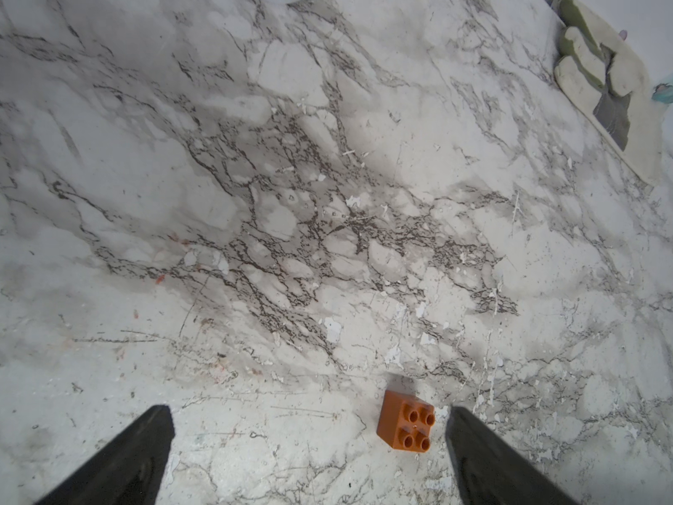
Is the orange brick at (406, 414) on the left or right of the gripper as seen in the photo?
Right!
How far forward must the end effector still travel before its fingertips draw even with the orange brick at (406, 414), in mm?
Roughly 67 mm.
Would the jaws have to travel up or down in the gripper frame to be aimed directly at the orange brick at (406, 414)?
Down.
